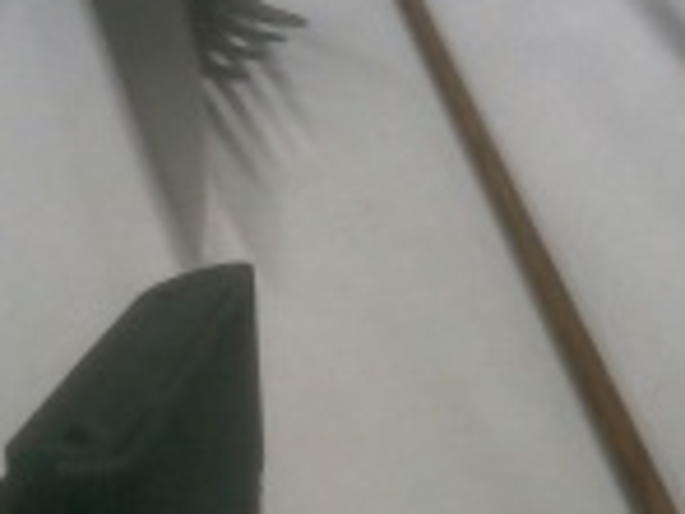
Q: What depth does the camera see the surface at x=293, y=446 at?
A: 19.4 cm
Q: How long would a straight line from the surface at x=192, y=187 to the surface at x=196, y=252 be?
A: 1.6 cm
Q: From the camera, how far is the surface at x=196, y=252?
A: 21.2 cm
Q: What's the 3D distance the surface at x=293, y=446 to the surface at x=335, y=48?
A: 8.9 cm
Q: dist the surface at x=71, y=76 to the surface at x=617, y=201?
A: 12.5 cm
